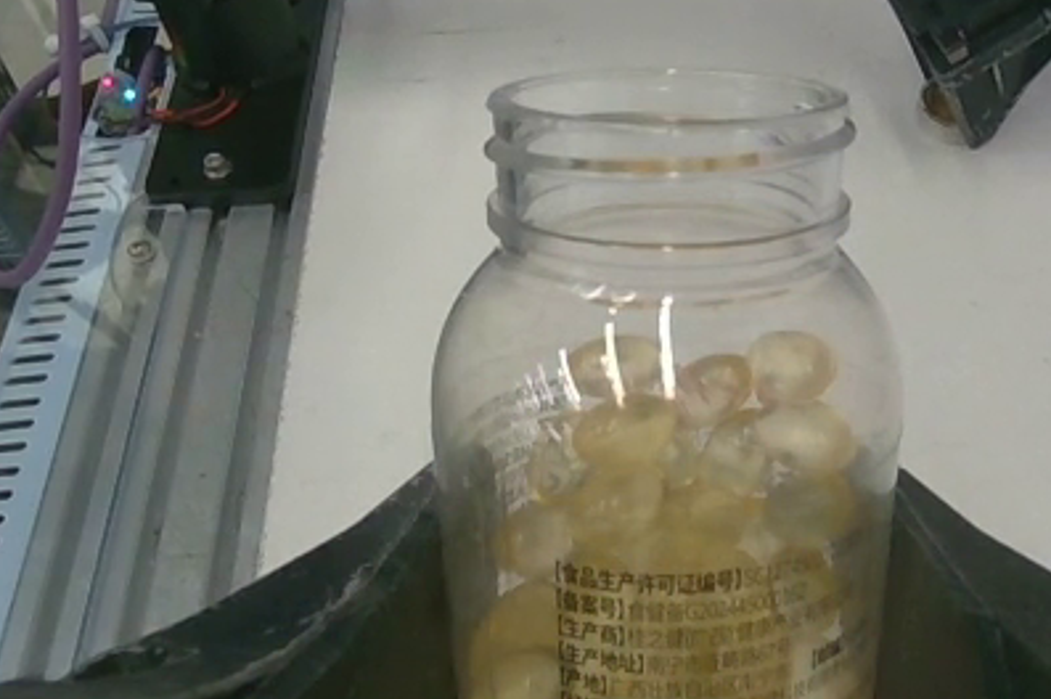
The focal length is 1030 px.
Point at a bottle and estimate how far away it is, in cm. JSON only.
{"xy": [665, 369], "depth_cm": 9.2}
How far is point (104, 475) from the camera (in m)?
0.410
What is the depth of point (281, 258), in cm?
47.9
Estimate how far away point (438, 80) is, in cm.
55.1
